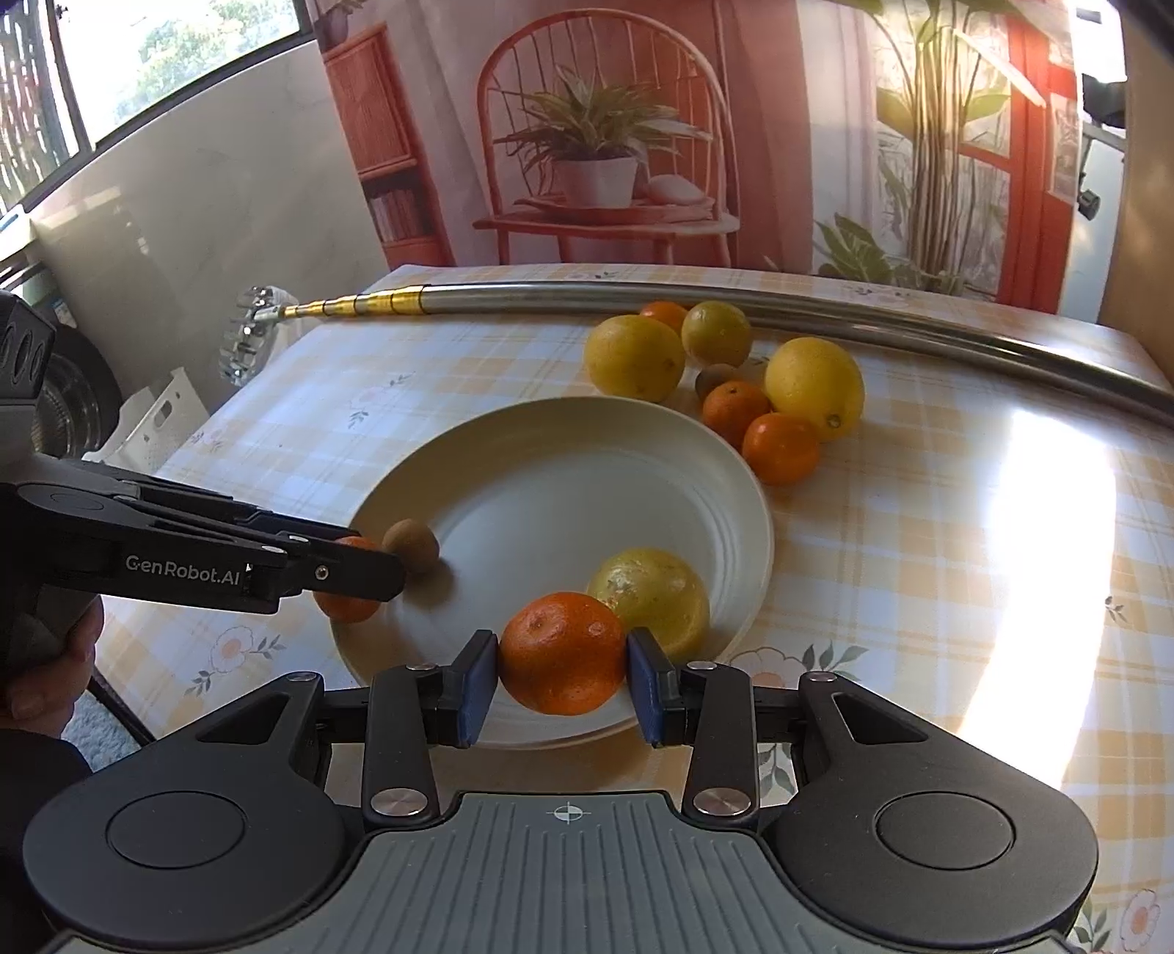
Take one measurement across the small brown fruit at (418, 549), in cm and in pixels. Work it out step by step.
True span: about 2.8 cm
Edge pixels: (391, 526), (436, 565)
Span in pixels = sqrt((436 - 391)^2 + (565 - 526)^2) = 60 px
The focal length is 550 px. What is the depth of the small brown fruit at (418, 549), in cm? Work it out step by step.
Distance from the camera = focal length * true span / span in pixels = 550 * 2.8 / 60 = 25.7 cm
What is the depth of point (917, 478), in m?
0.250
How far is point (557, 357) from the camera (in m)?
0.394
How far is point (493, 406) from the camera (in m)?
0.365
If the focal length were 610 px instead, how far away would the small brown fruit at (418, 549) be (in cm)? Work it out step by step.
Distance from the camera = focal length * true span / span in pixels = 610 * 2.8 / 60 = 28.5 cm
